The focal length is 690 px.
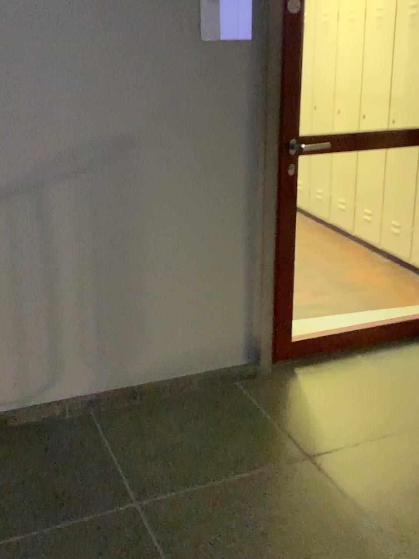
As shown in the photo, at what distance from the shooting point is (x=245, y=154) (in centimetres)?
289

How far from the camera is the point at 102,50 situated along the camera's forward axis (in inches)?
99.4

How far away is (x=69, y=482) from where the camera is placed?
8.09 feet

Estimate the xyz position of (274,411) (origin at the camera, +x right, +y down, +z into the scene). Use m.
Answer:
(0.27, 0.56, 2.93)

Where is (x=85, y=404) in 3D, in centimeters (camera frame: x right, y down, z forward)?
(-53, 53, 296)

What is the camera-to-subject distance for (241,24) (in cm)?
269

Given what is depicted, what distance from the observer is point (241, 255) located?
3.03 meters

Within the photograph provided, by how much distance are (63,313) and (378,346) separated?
64.2 inches

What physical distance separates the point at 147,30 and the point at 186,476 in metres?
1.65

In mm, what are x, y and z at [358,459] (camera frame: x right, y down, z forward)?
(556, 672, 2575)

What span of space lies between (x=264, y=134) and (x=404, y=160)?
204cm

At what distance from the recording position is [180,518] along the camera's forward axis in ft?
7.47

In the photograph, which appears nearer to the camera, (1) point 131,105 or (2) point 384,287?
(1) point 131,105

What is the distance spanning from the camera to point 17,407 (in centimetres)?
286

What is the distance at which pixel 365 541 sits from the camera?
2156 mm

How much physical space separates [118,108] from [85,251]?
0.58 meters

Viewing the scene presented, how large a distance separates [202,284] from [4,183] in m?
0.94

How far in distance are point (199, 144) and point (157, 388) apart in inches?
43.0

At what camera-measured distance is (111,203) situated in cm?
272
